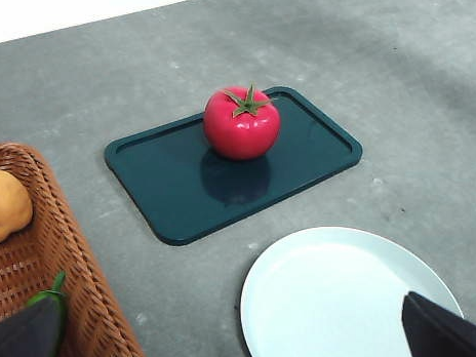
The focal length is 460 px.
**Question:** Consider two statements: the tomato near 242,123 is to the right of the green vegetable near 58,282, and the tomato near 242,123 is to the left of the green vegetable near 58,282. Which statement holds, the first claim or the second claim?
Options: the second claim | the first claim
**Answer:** the first claim

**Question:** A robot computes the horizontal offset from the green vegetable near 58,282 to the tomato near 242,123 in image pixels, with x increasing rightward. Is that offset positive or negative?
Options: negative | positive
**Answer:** positive

